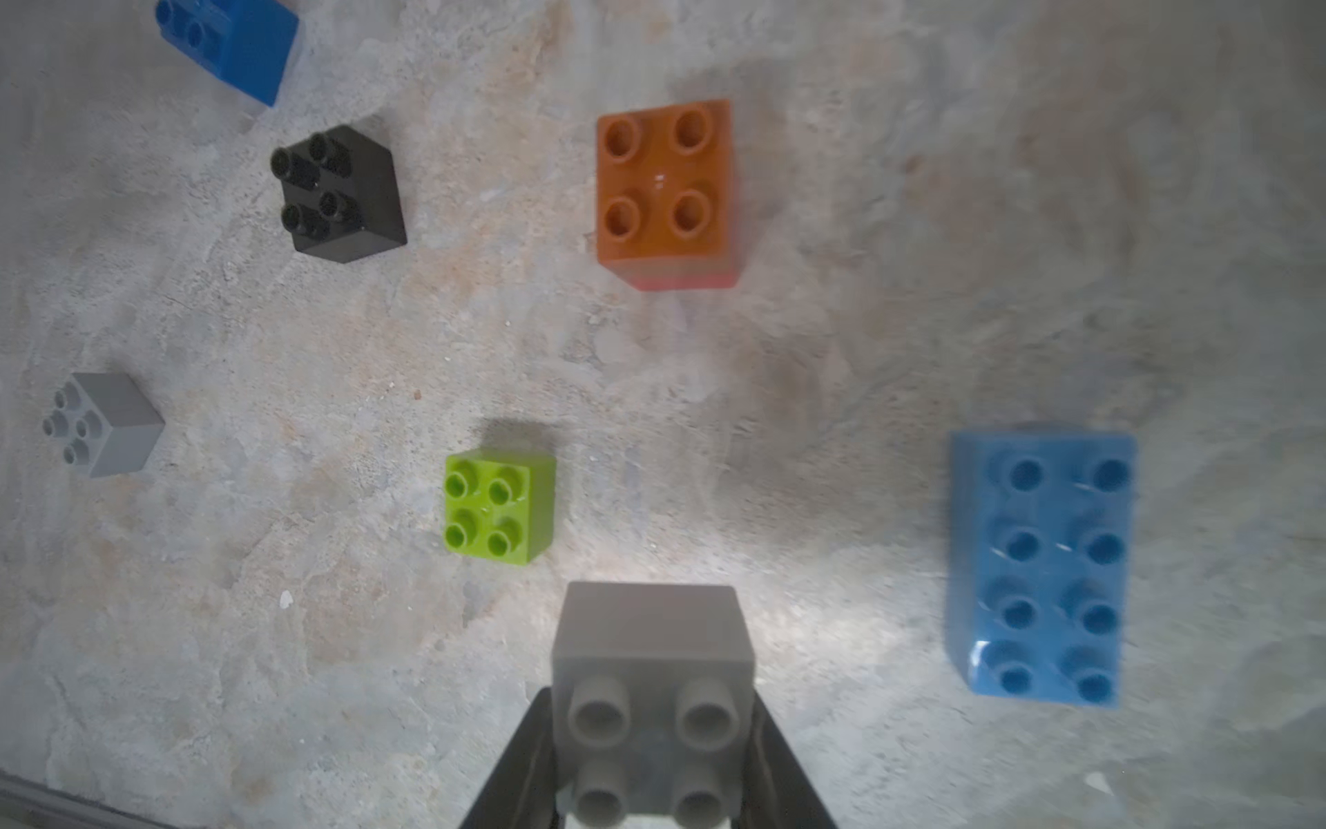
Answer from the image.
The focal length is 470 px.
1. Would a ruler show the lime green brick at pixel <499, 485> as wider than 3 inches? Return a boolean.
False
